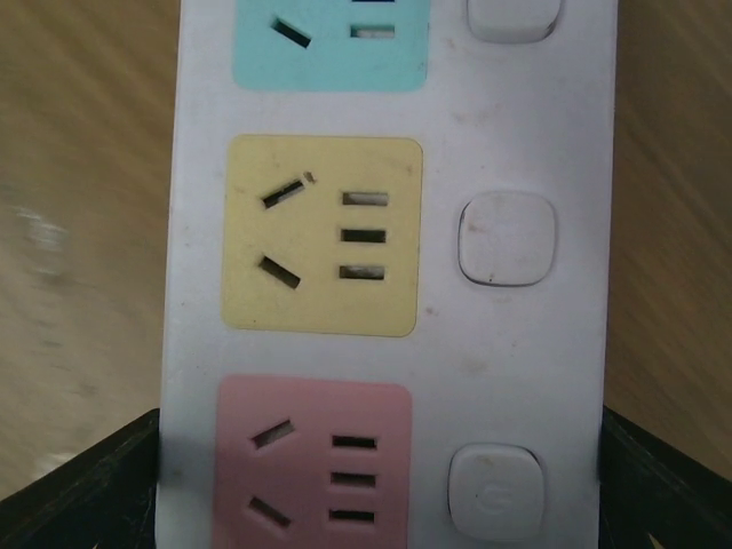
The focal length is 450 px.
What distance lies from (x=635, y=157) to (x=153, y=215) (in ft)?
0.411

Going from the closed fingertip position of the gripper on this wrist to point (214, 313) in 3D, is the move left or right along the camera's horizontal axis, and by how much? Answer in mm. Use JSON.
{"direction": "left", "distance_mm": 27}

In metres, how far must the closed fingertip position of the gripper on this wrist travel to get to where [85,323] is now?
0.076

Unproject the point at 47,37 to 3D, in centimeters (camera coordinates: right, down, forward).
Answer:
(-7.9, -5.9, 10.9)

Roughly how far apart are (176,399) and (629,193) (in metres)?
0.118

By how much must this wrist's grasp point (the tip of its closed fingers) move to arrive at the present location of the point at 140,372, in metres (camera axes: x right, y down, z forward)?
(-0.058, -0.009, 0.016)

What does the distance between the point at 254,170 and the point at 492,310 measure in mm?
46

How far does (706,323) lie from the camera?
119 millimetres

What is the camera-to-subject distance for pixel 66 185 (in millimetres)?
110

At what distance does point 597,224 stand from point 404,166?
3.3 centimetres

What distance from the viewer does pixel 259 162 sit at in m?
0.076

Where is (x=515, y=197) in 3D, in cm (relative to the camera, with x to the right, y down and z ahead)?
(2.4, -1.3, 7.3)

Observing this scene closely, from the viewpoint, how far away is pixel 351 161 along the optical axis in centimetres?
7.5

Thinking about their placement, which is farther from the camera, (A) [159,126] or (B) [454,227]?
(A) [159,126]

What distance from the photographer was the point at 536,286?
0.073 metres

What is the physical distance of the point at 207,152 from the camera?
7.7 centimetres

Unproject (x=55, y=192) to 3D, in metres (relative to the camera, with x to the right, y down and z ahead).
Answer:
(-0.077, -0.021, 0.110)

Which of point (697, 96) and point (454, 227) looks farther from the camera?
point (697, 96)

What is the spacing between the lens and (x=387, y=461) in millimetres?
74

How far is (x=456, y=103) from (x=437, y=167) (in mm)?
11

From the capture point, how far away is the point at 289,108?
0.247 ft

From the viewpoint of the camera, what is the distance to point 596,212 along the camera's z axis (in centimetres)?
7.3

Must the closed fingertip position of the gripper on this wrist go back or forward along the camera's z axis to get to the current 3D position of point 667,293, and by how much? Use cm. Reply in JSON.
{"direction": "forward", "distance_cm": 2.3}

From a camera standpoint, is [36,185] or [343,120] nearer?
[343,120]

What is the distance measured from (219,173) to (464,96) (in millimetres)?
43
